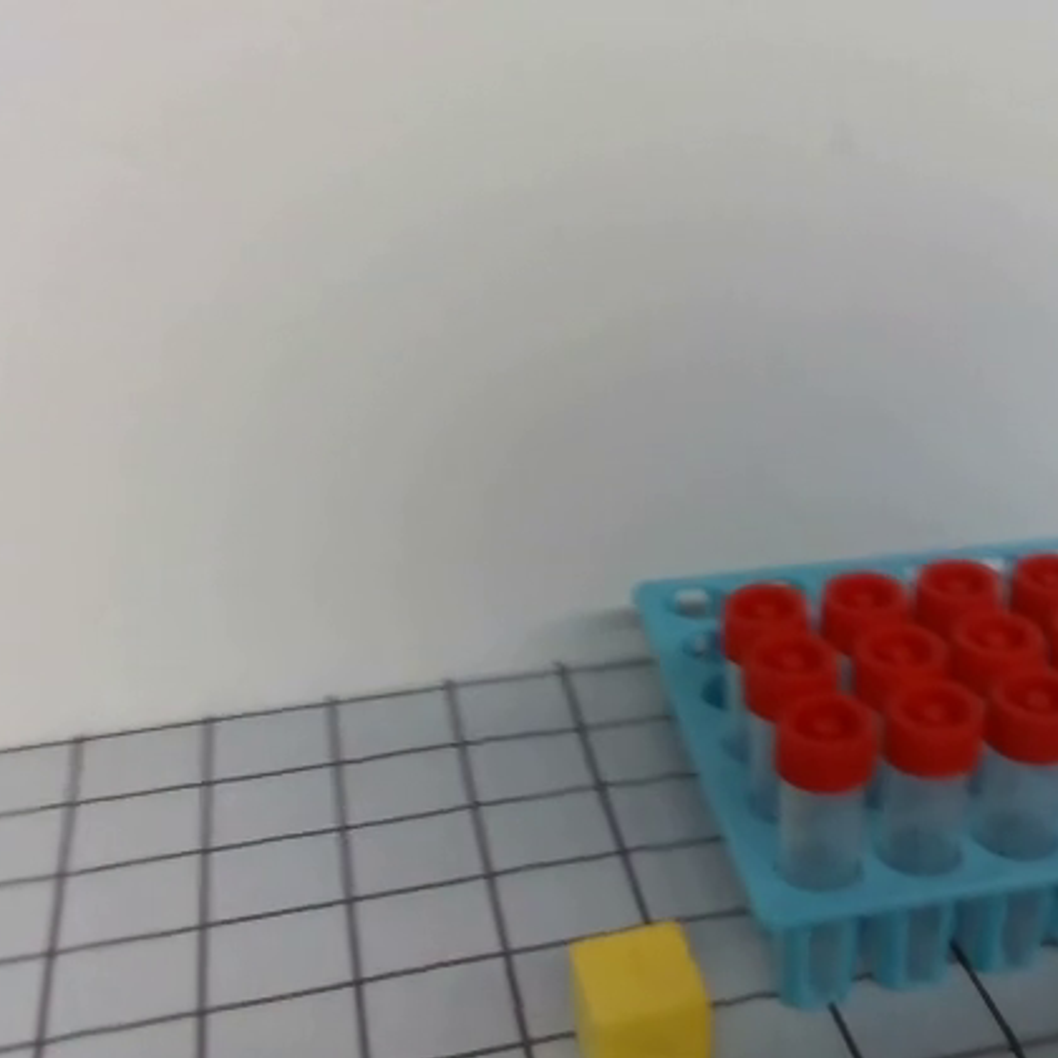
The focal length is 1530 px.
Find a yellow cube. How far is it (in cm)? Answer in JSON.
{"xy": [641, 1011], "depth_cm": 46.0}
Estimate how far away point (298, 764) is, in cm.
63.5
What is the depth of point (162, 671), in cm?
64.0
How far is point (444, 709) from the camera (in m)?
0.670
